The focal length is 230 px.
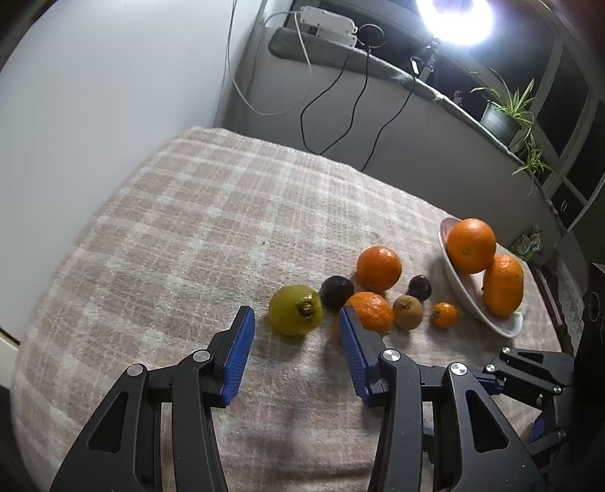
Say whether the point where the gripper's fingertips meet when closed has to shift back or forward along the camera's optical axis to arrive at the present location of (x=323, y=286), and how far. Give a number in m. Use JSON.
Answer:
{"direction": "forward", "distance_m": 0.035}

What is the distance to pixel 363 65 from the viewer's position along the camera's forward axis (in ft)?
1.261

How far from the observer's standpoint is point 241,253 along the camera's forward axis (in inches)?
6.71

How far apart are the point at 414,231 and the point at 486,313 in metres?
0.141

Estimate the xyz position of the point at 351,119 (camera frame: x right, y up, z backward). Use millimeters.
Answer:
(126, 316, -483)

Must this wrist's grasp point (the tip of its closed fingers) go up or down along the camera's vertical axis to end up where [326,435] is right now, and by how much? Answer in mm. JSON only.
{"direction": "down", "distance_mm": 70}

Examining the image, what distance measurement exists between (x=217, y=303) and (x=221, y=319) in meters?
0.012

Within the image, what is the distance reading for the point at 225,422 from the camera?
0.308 feet

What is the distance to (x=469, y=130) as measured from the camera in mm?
448

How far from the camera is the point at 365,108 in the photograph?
0.458 meters

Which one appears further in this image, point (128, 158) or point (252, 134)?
point (252, 134)

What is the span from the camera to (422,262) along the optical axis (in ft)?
0.769

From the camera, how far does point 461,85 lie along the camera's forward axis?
2.653ft

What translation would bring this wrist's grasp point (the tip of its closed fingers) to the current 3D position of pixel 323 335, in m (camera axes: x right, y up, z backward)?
(0.017, -0.021, -0.017)

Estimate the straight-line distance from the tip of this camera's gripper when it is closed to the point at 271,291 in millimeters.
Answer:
34

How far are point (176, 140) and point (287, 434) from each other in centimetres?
32.9

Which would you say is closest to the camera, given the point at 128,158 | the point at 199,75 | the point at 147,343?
the point at 147,343

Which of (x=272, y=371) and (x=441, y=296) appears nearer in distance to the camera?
(x=272, y=371)

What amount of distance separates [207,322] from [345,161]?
559 millimetres

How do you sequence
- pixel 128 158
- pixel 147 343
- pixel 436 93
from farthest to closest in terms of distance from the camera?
pixel 436 93
pixel 128 158
pixel 147 343

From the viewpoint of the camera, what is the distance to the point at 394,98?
43.0 centimetres

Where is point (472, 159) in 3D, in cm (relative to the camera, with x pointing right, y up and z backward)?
(51.4, 27.4, -50.5)

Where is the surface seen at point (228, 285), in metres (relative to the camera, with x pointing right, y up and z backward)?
(-0.047, -0.023, -0.150)

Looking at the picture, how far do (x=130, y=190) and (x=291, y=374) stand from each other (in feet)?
0.701

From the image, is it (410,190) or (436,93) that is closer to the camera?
(436,93)

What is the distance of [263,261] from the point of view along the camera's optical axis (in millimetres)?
172

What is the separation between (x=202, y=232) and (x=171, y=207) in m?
0.041
